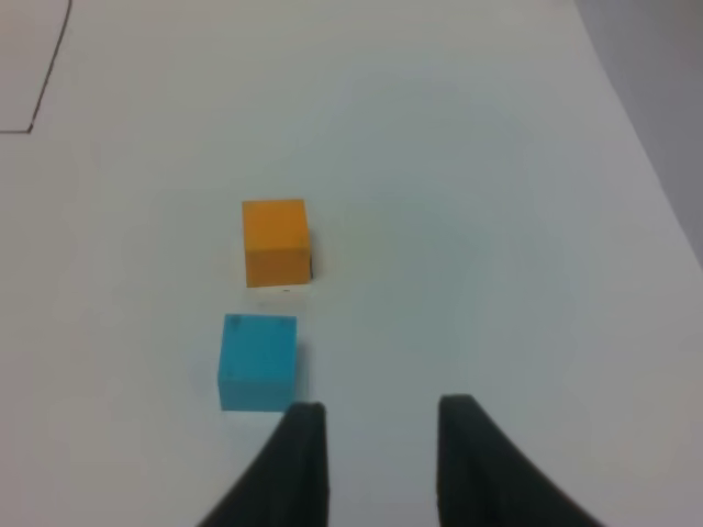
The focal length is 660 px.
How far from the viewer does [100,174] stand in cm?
48.2

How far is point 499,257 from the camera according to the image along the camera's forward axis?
18.14 inches

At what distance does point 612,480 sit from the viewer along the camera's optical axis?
364 millimetres

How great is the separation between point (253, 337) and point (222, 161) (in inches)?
7.24

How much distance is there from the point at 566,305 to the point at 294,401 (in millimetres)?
190

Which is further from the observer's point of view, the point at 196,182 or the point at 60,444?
the point at 196,182

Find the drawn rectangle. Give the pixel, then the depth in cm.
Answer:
(33, 109), 51.8 cm

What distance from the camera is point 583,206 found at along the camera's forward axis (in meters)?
0.497

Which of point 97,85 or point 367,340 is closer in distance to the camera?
point 367,340

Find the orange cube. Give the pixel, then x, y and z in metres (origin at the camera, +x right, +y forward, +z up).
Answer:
(275,239), at (-0.045, 0.405, 0.017)

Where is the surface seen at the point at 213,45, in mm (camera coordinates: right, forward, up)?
(-119, 588, 196)

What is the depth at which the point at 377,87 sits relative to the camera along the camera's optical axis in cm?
57.1

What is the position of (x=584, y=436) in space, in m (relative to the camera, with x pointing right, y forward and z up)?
(0.134, 0.380, -0.096)

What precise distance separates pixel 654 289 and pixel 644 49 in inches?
9.23

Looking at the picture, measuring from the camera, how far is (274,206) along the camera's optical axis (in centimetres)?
42.2

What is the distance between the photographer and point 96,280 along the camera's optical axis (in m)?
0.423

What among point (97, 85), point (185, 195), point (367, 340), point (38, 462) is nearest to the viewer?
point (38, 462)

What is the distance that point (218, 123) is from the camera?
52.6 cm

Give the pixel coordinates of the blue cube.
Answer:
(258,360)

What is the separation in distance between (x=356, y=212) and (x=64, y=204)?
0.203 metres
